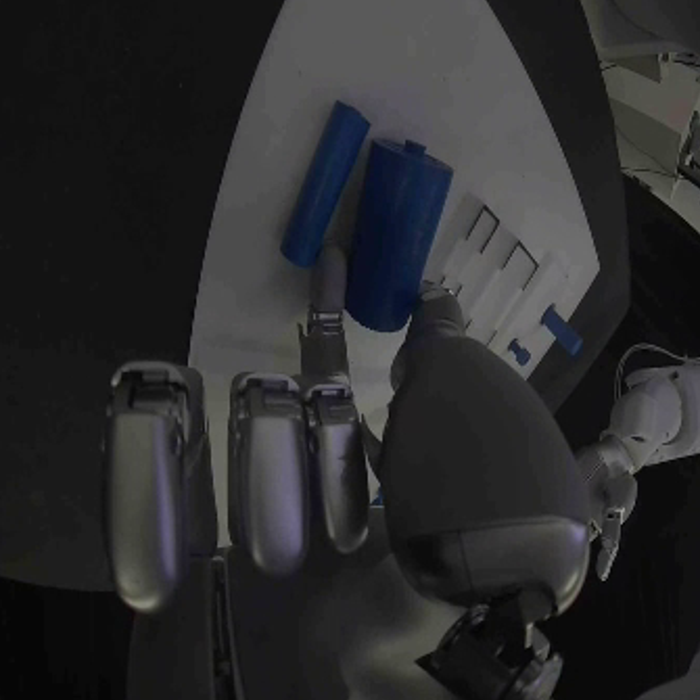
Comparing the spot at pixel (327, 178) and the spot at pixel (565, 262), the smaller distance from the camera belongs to the spot at pixel (327, 178).
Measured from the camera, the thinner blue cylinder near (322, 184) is 9 cm away.
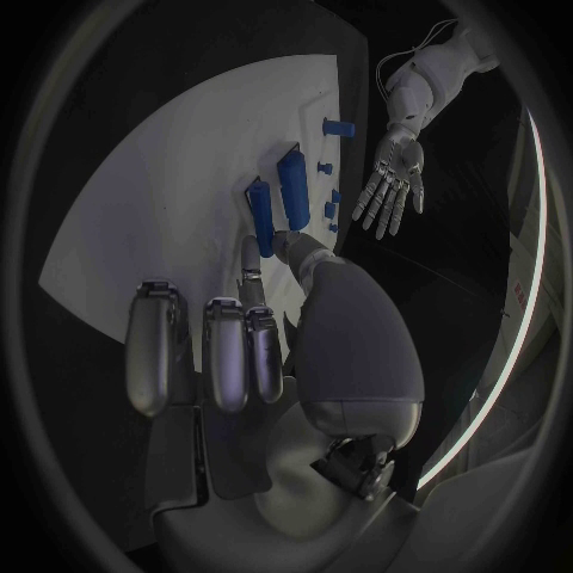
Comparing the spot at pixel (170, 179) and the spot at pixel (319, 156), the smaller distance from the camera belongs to the spot at pixel (170, 179).
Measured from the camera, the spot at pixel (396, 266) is 61 cm away.
